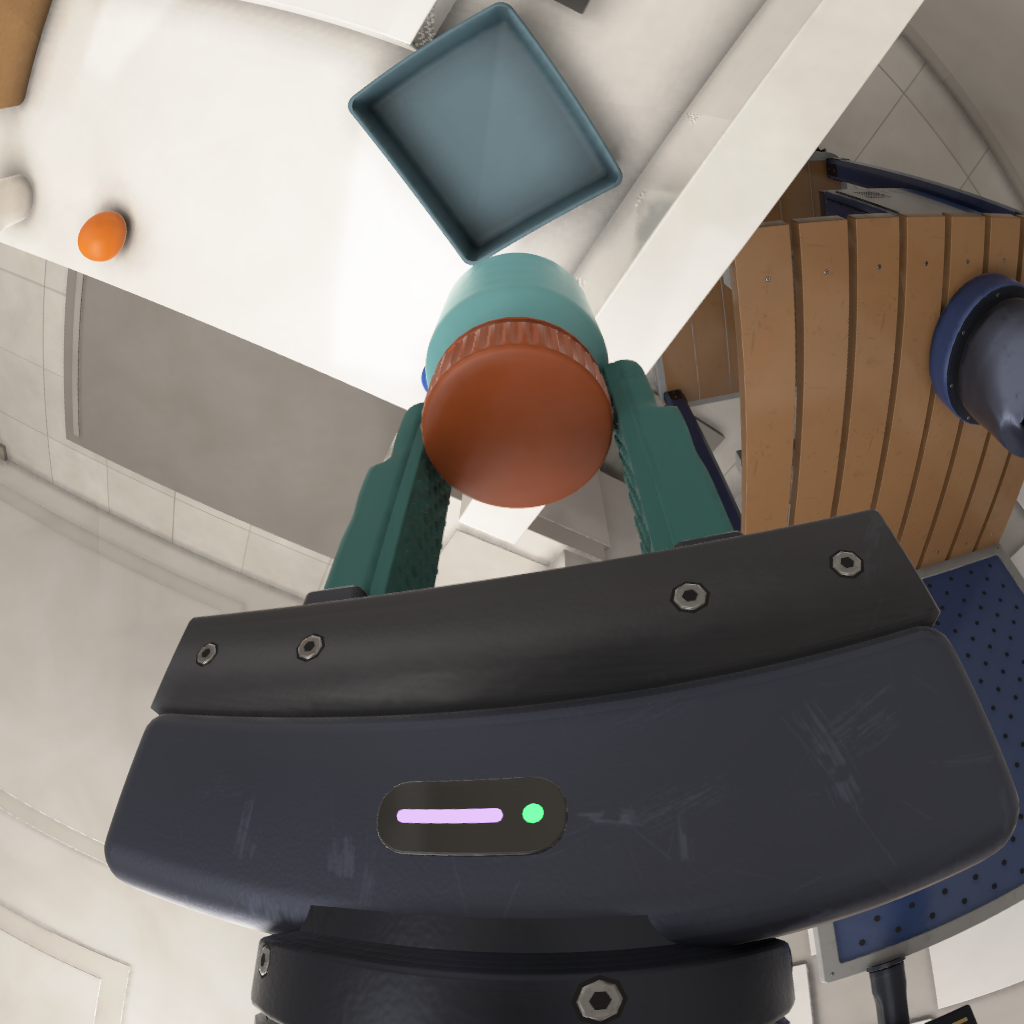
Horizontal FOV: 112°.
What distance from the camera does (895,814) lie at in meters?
0.032

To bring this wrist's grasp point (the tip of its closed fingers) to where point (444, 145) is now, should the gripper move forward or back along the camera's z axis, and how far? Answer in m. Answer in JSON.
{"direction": "forward", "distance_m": 0.229}

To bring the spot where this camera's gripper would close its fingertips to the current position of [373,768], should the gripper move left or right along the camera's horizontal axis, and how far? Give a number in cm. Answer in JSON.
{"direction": "left", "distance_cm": 1.9}

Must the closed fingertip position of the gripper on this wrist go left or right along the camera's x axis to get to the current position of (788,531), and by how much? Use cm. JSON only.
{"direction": "right", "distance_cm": 3.2}

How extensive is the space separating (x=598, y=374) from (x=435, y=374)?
37mm

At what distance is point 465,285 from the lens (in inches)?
5.65

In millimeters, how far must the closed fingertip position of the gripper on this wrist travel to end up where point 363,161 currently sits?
398

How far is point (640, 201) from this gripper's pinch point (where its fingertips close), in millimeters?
321

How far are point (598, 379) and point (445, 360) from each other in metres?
0.035

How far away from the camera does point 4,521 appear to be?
57.17 inches

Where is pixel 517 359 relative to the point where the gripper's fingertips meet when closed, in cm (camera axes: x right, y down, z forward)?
(-0.3, -0.2, -4.4)

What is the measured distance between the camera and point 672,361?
1.222m

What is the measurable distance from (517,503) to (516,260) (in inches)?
3.07

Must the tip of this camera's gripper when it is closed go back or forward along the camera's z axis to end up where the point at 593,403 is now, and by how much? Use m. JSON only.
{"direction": "back", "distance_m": 0.037}

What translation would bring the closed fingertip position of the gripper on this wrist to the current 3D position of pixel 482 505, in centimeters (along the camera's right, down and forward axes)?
(-3.0, 2.4, 31.8)

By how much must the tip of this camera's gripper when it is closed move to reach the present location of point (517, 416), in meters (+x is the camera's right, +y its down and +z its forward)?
(-0.003, 0.008, -0.035)

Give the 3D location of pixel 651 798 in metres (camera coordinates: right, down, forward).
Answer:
(0.013, 0.026, 0.042)

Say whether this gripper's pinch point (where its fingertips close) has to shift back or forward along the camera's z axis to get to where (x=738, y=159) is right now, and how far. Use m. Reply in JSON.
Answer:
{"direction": "forward", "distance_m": 0.120}

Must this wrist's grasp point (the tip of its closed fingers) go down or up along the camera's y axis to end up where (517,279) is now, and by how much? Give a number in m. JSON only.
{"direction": "up", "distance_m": 0.033}

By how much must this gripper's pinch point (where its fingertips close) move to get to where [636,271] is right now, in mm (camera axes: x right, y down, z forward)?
(81, -136, 179)
